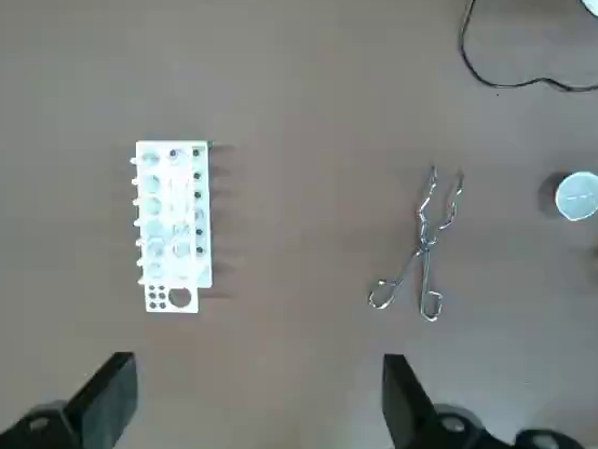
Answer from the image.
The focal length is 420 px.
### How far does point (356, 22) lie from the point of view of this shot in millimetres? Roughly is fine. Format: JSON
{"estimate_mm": 565}

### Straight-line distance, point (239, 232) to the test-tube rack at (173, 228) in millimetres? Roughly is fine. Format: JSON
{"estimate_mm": 122}

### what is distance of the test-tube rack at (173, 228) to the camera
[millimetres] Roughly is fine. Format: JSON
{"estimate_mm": 528}

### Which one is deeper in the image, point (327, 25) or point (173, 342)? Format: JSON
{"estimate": "point (173, 342)"}

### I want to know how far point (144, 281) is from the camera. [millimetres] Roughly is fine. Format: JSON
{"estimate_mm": 545}

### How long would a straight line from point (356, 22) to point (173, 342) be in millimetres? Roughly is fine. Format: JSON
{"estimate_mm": 552}

